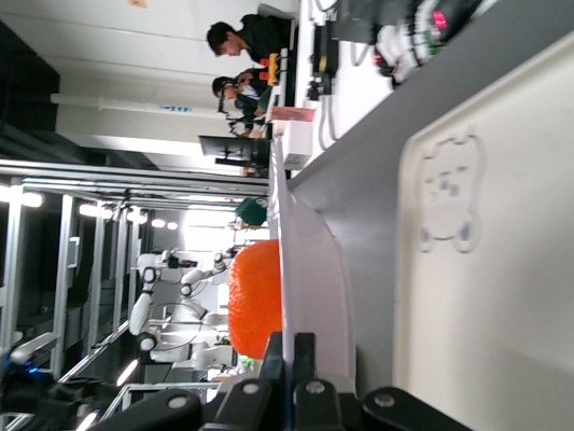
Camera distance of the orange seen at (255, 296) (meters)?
0.205 m

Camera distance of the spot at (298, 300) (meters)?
0.170 m

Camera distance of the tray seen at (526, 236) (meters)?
0.241 m

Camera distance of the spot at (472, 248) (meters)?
0.296 m

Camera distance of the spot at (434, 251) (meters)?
0.355 m

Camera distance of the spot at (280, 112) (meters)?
1.134 m

